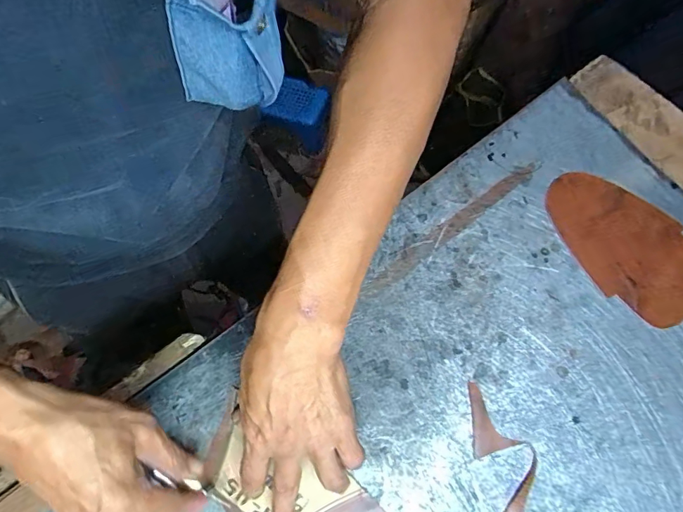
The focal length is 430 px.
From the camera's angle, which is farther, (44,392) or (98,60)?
(44,392)

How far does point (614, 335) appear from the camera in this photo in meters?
0.396

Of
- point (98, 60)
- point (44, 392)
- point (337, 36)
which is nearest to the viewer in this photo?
point (98, 60)

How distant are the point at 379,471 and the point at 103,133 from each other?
1.056 ft

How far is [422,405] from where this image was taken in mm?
372

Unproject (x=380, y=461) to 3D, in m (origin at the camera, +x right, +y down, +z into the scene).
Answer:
(0.032, 0.171, 0.358)

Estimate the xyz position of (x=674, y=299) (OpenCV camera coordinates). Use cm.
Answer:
(30.7, 4.0, 40.5)

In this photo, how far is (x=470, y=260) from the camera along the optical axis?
41.6 cm

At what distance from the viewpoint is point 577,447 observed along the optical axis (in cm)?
36.6

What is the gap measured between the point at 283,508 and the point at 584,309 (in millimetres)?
315

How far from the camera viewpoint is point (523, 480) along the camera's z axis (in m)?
0.357

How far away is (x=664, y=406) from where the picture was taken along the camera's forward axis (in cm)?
37.6

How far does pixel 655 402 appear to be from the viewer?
0.377 metres

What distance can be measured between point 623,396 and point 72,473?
1.397ft

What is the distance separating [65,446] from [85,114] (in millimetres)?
194

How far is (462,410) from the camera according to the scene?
1.222ft

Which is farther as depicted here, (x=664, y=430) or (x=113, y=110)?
(x=664, y=430)

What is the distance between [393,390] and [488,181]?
231mm

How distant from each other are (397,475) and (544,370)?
0.159 metres

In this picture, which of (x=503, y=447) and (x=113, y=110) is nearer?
(x=113, y=110)

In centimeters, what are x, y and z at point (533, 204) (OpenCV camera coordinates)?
(19.1, -5.2, 43.4)

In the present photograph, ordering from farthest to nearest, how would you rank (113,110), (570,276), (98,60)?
(570,276) > (113,110) > (98,60)

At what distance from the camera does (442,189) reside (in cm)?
43.8
